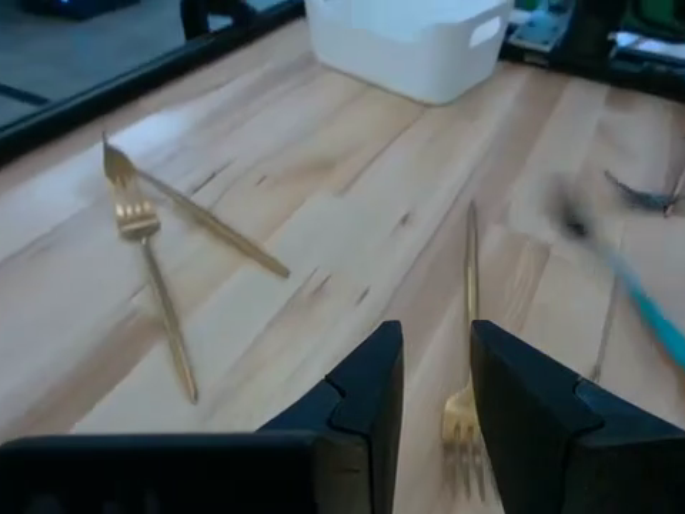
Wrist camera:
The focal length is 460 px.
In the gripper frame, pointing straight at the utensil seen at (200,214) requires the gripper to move down.
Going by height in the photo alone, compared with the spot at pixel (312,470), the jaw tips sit higher.
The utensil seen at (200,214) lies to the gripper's left.
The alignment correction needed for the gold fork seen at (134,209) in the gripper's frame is 197 mm to the left and 22 mm down.
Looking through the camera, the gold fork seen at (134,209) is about 329 mm away.
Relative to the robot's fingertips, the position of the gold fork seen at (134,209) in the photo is higher.
